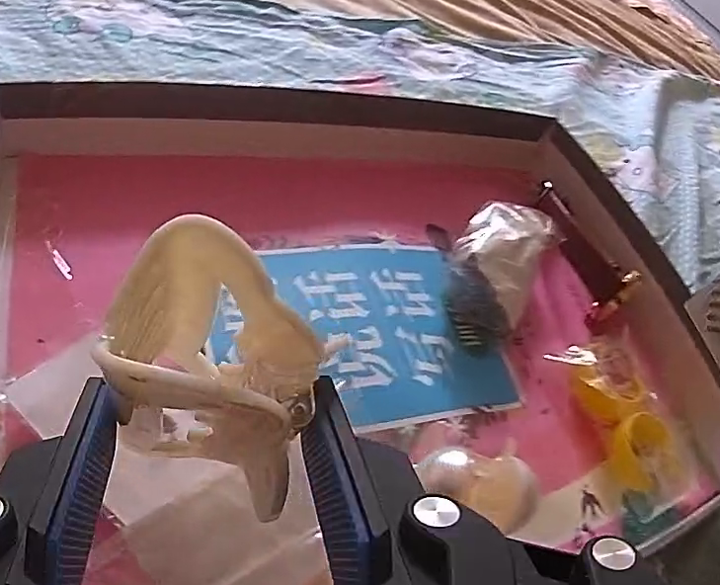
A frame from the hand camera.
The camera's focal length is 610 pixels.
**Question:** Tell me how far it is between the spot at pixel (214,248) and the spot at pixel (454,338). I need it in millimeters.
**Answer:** That's roughly 151 millimeters.

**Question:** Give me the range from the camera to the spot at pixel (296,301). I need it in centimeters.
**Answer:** The camera is 22.8 centimeters from the spot at pixel (296,301).

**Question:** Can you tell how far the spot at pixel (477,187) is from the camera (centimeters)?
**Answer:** It's about 32.3 centimeters away.

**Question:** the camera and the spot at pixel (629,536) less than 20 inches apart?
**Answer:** yes

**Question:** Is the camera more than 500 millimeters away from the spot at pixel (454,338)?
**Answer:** no

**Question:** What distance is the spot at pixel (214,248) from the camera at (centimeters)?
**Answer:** The camera is 11.4 centimeters from the spot at pixel (214,248).

